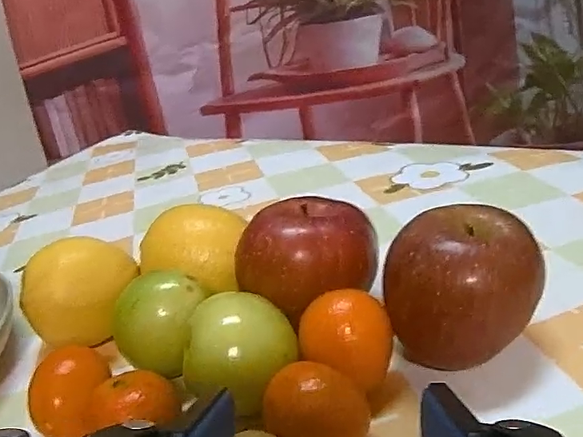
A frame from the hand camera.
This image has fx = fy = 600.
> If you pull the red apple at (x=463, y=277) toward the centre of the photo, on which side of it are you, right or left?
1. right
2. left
2
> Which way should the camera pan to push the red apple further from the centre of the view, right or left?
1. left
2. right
1
